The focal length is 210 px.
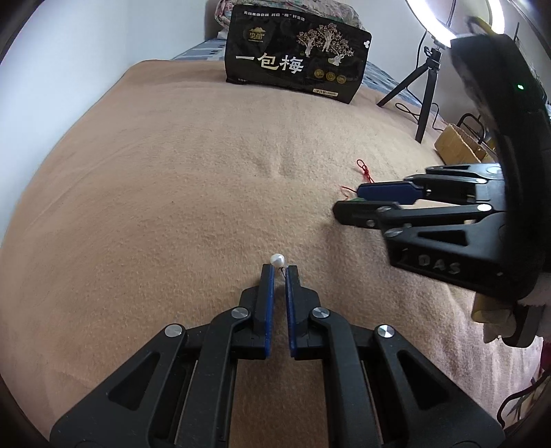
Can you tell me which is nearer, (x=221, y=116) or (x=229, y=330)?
(x=229, y=330)

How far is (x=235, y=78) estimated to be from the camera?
304 millimetres

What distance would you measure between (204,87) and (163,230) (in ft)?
0.868

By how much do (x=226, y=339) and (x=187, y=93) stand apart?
12.68 inches

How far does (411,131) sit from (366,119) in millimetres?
122

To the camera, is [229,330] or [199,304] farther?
[199,304]

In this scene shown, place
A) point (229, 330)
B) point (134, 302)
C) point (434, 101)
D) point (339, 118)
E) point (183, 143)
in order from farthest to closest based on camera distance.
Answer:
point (434, 101) → point (339, 118) → point (183, 143) → point (134, 302) → point (229, 330)

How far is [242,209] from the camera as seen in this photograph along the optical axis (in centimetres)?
15.5

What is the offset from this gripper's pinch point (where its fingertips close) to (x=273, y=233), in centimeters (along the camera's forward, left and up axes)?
(1.7, 0.2, 2.4)

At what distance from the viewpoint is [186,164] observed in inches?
6.76

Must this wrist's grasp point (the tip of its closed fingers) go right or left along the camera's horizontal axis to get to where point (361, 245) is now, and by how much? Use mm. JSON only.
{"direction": "right", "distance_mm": 65}

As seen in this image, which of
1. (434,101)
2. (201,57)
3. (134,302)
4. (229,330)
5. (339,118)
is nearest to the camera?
(229,330)

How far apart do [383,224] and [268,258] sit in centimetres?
7.4

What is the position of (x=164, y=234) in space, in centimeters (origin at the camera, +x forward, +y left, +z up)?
(13.1, 7.6, -1.2)

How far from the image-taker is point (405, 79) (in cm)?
31.0

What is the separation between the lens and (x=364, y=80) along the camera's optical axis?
22.69 inches

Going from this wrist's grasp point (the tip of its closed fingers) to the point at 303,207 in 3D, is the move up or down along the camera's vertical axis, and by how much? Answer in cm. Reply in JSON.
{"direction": "up", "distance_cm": 4.2}

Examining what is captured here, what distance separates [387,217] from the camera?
4.18 inches

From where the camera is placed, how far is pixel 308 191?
0.177 m

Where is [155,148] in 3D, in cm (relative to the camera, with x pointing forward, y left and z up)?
(17.9, 12.1, 6.8)

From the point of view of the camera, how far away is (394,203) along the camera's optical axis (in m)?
0.116

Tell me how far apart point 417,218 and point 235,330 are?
0.330ft

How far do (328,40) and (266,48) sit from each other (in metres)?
0.102

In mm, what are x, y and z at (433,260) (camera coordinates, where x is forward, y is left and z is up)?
(68, -64, -18)

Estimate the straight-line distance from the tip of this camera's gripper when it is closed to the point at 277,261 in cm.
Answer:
0.7

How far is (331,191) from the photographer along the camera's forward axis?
18.3 cm

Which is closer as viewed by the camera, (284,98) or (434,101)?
(284,98)
